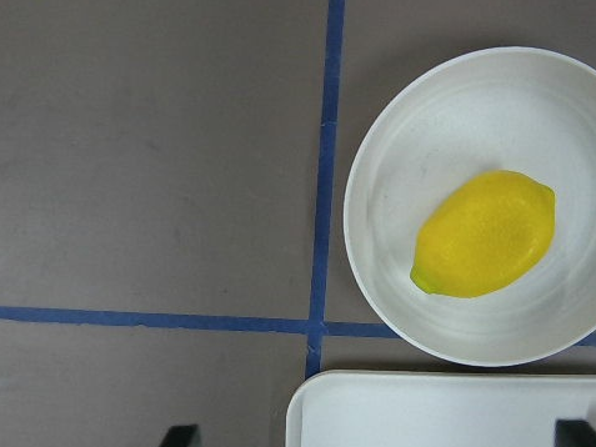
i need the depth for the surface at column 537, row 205 about 31.8 cm
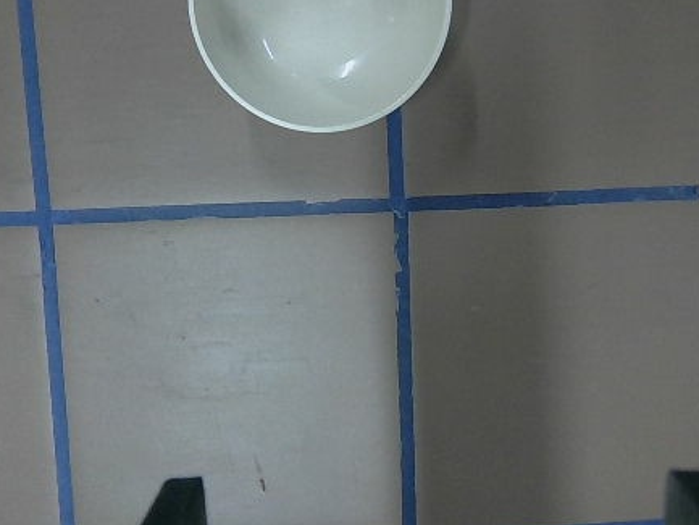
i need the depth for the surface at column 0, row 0 about 48.5 cm
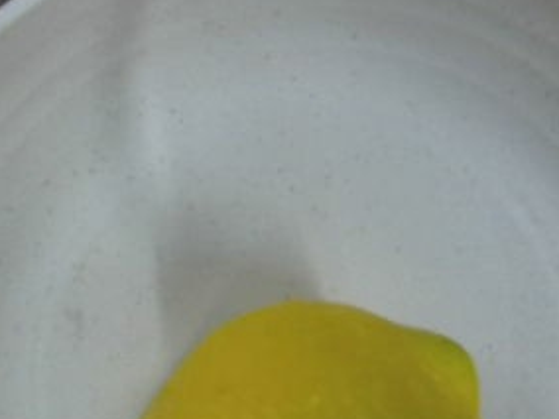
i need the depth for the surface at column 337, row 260 about 19.4 cm
